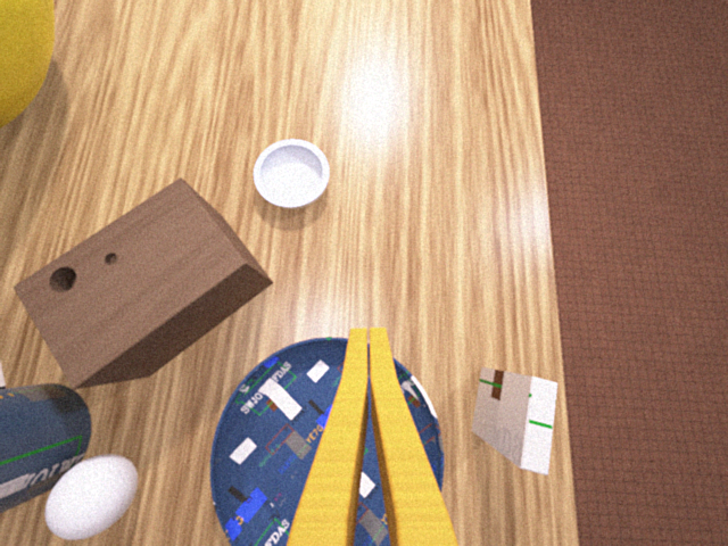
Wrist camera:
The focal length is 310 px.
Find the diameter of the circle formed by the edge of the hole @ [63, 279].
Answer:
Approx. 1.4 cm
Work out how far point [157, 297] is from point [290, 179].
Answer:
Approx. 12.8 cm
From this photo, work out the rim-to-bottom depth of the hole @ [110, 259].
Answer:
Approx. 0.4 cm
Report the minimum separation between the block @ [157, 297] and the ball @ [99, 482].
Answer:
Approx. 4.3 cm
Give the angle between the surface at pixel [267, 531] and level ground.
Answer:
Approx. 30 deg
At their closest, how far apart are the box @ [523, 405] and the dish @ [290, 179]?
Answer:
Approx. 17.0 cm
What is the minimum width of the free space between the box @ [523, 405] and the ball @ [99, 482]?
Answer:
Approx. 20.9 cm
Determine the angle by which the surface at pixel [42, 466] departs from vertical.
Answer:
Approx. 0 deg
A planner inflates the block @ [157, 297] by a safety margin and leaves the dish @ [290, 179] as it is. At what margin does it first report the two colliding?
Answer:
Approx. 3.3 cm
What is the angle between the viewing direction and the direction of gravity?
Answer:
Approx. 13 deg
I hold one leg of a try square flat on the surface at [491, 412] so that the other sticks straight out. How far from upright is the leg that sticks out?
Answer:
Approx. 90 deg
